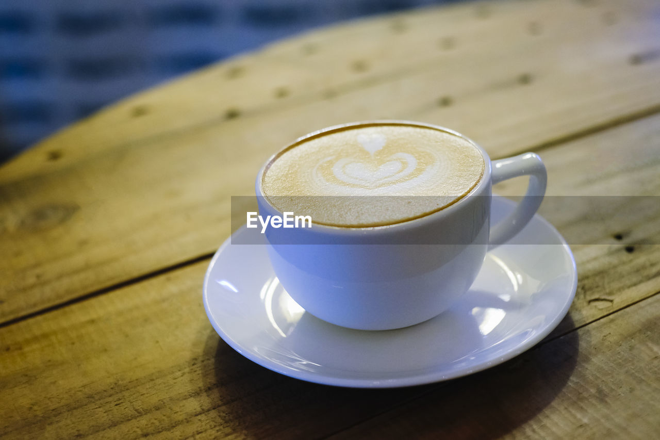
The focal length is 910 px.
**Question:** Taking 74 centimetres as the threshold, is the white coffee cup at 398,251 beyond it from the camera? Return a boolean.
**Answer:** false

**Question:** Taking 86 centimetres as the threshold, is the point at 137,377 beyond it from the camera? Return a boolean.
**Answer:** false

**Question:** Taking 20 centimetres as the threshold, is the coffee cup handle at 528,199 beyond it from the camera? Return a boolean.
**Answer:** true

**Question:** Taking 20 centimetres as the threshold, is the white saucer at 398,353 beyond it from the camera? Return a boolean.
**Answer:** true

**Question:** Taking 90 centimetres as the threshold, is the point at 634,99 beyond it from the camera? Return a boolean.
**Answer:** false

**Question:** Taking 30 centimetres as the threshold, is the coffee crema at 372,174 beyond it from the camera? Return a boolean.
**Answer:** true

